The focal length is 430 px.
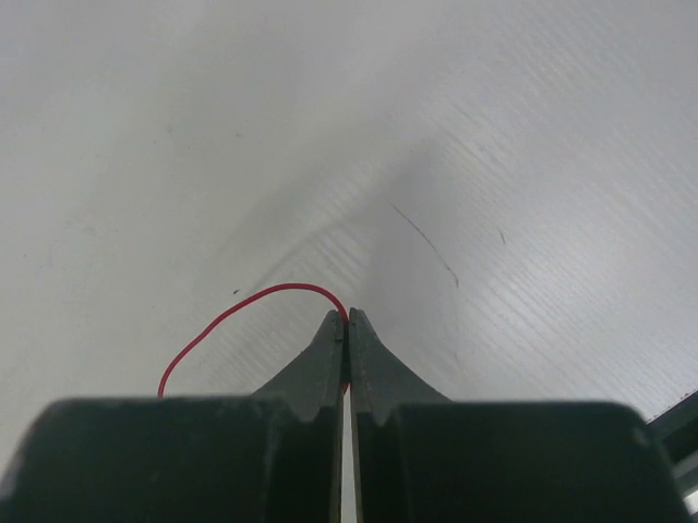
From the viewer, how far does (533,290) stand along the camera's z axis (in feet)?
0.620

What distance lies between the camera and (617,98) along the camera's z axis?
0.167 metres

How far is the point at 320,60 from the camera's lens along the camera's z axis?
18.2cm

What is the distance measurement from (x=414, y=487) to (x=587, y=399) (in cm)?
20.2

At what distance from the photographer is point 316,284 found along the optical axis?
204mm

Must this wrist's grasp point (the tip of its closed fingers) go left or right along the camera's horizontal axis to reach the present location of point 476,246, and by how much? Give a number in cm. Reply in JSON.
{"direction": "right", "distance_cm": 5.7}

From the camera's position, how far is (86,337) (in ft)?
0.759

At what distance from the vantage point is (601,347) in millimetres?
190

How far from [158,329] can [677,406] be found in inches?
9.98

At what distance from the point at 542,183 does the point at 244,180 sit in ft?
0.433

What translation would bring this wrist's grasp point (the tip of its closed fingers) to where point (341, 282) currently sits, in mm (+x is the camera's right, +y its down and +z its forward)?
(-3, -10, 53)

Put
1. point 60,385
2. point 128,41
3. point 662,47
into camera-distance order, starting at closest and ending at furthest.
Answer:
1. point 662,47
2. point 128,41
3. point 60,385

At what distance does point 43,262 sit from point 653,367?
30.6 cm

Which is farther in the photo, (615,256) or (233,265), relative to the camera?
(233,265)

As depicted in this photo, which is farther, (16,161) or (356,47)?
(16,161)

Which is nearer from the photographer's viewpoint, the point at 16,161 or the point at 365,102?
the point at 365,102

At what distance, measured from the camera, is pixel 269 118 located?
0.190 meters

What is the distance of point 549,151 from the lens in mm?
175

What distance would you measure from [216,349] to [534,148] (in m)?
0.178

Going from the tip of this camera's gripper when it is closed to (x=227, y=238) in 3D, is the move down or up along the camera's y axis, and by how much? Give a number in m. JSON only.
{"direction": "up", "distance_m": 0.032}

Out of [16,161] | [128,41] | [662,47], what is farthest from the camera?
[16,161]

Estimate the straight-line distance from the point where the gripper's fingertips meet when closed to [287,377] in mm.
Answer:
63

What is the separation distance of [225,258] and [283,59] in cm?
9.5

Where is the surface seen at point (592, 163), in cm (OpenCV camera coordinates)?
(10.0, -4.3, 17.4)

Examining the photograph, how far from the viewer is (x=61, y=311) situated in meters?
0.230

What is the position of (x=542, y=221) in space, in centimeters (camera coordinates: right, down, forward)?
(8.3, -2.0, 18.2)

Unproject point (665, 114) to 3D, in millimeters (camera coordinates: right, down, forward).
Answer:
(124, -60, 166)
